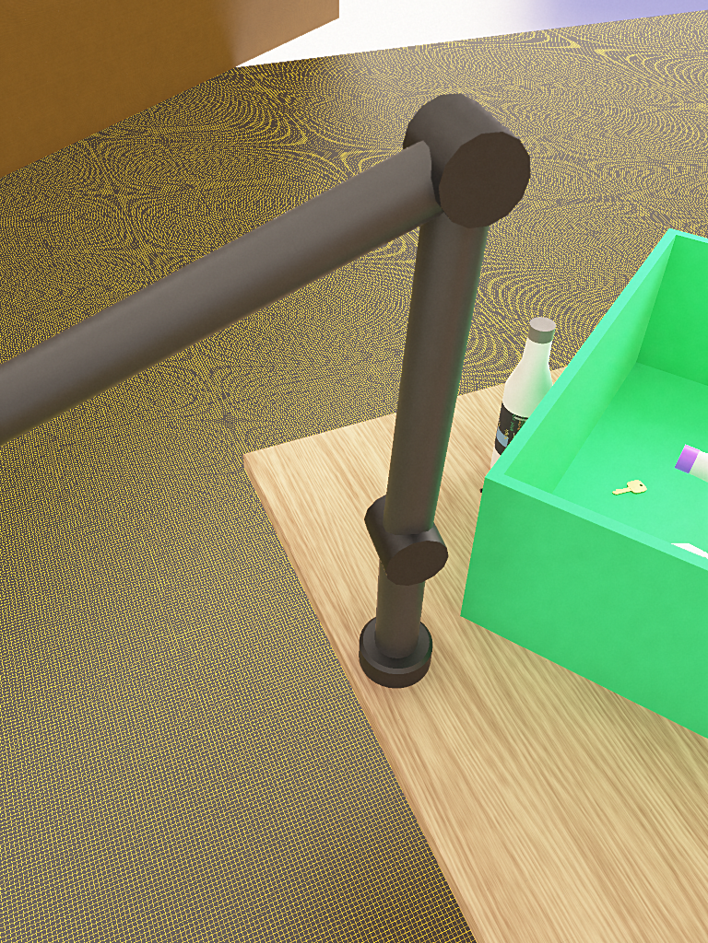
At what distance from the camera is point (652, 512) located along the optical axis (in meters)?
1.040

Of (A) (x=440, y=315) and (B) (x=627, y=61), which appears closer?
(A) (x=440, y=315)

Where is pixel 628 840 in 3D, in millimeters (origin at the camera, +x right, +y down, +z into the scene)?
(251, 338, 743)

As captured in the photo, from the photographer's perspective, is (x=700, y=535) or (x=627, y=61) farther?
(x=627, y=61)

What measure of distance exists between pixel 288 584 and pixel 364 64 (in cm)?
396.0

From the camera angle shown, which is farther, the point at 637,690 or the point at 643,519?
the point at 643,519

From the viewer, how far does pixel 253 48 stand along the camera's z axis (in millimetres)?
4894

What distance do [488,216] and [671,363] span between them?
847 mm

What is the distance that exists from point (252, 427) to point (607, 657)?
175.0cm

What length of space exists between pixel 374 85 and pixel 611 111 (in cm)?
132.4

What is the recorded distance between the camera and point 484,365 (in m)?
2.700

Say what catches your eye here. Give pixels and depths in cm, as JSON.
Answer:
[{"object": "key", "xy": [632, 488], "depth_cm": 106.6}]

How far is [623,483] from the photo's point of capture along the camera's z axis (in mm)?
1077

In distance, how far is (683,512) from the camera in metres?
1.040

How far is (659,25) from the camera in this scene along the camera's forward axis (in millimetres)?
5578

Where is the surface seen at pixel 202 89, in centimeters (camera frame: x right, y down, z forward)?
(-84.7, -213.5, 453.1)

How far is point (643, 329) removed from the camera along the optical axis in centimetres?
121.0

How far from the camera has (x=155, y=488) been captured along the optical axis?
2.257 m
